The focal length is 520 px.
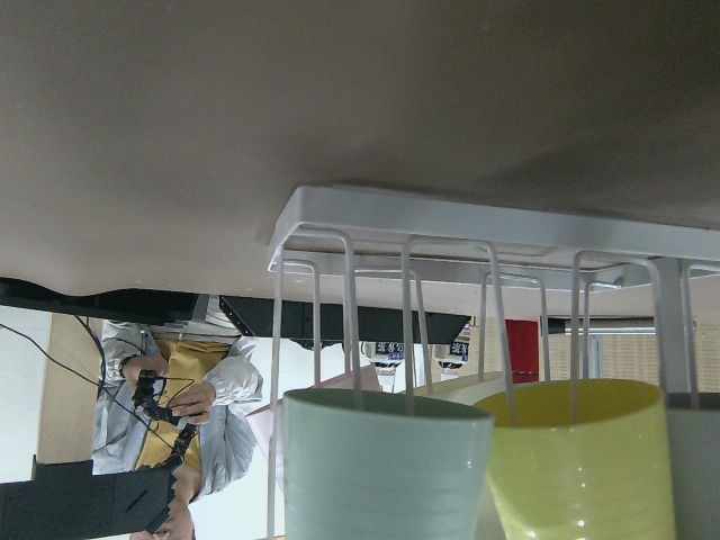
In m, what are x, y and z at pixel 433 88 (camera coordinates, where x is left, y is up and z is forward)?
(-0.017, 0.043, 0.121)

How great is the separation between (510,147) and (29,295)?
0.54 metres

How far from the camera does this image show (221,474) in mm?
1582

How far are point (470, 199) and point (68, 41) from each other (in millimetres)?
147

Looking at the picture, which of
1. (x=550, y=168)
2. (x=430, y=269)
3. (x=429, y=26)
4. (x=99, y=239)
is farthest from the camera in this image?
(x=430, y=269)

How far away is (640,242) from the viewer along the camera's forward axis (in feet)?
0.74

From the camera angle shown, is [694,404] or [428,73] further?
[694,404]

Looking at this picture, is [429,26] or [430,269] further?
[430,269]

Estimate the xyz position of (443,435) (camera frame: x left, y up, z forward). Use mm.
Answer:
(-26, -50, 161)

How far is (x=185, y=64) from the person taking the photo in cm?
11.4

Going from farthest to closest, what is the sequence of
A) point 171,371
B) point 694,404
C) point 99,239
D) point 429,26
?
point 171,371 → point 99,239 → point 694,404 → point 429,26

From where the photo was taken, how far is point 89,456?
1.05 metres

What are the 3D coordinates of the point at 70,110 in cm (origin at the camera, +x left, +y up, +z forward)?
(7.6, 4.3, 13.7)

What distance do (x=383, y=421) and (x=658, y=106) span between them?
11.2 centimetres

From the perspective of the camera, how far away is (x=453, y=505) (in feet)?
0.54

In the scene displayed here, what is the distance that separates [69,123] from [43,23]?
5.0 cm

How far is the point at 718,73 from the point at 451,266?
23.2 centimetres

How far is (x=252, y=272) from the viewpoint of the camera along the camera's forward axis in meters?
0.42

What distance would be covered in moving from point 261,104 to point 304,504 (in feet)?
0.41

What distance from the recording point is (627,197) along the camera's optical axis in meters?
0.20

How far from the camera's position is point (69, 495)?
3.328 feet

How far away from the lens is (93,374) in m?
1.07

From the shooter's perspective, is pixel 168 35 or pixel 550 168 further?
pixel 550 168
